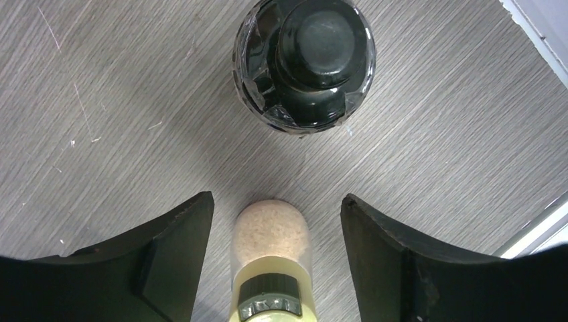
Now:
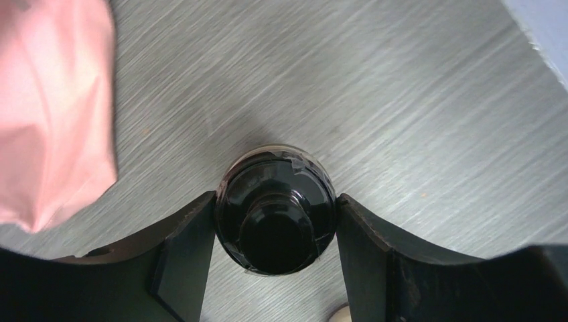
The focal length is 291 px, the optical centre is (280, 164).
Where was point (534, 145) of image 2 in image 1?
[415, 0]
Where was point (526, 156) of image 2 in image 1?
[409, 13]
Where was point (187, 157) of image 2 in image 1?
[41, 79]
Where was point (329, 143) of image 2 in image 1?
[194, 34]
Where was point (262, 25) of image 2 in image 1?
out of view
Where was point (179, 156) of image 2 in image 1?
[31, 79]
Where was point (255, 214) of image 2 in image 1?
moved
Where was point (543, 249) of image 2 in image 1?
on the gripper
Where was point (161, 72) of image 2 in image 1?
out of view
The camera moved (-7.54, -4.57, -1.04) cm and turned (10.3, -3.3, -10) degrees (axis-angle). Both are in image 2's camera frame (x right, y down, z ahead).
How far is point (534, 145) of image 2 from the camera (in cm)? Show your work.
Match in image 1: (415, 0)
Lens distortion: small
Corrected for the turn = (415, 0) rotated by (-10.3, 3.3, 10) degrees = (446, 85)
Parallax in x = 446 - 534 = -88 px
Pixels from centre = 446 - 280 = 166 px
Depth = (focal length · move right - pixels from centre · move ahead) / parallax = (291 · (-7.54) - 166 · (-1.04)) / (-88) = (-2194.14 - (-172.64)) / (-88) = -2021.5 / (-88) = 23.0 cm
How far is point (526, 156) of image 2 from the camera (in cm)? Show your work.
Match in image 1: (409, 13)
Lens distortion: small
Corrected for the turn = (409, 13) rotated by (-10.3, 3.3, 10) degrees = (439, 95)
Parallax in x = 439 - 526 = -87 px
Pixels from centre = 439 - 280 = 159 px
Depth = (focal length · move right - pixels from centre · move ahead) / parallax = (291 · (-7.54) - 159 · (-1.04)) / (-87) = (-2194.14 - (-165.36)) / (-87) = -2028.78 / (-87) = 23.3 cm
